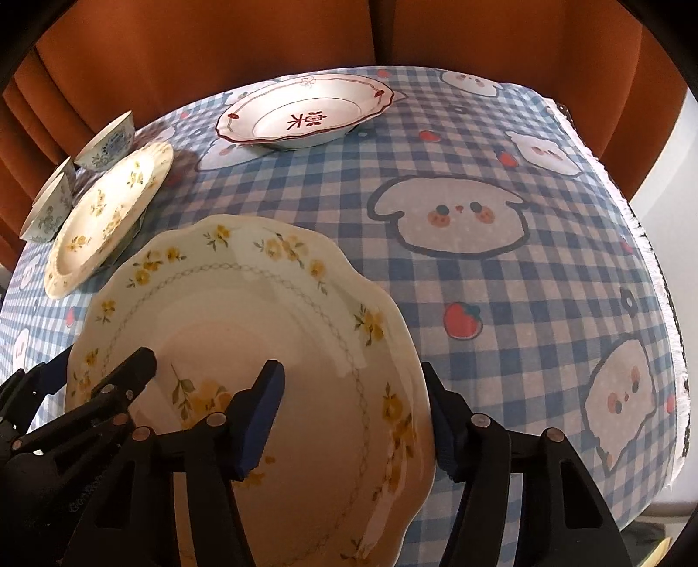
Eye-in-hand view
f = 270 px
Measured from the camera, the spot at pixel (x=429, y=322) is 13.5 cm away.
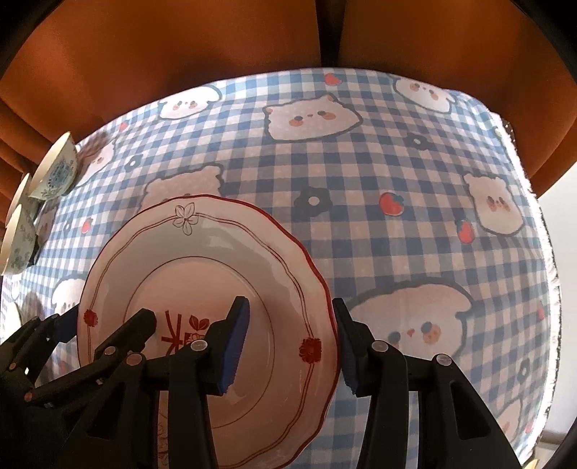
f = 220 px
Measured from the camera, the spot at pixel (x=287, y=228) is 16.3 cm away.
